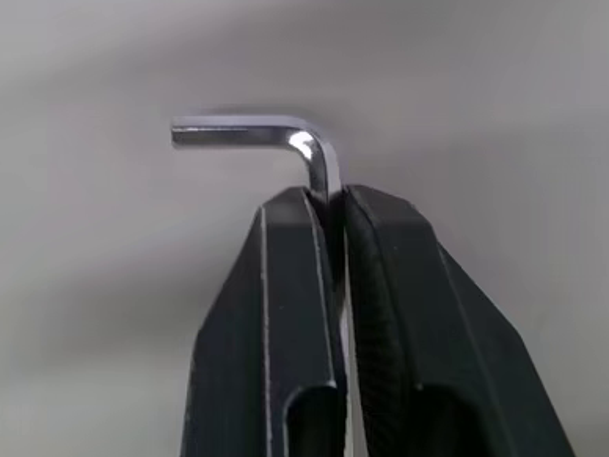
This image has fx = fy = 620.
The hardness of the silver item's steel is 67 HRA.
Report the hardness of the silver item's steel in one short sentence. The silver item's steel has a hardness of 67 HRA.
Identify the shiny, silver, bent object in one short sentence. It is a hex key.
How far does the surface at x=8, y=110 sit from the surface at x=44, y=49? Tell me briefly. approx 1.4cm
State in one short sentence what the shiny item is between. The shiny item is between the two black gripper jaws.
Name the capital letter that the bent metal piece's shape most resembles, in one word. L
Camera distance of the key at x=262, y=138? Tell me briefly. It's about 10.9cm away.
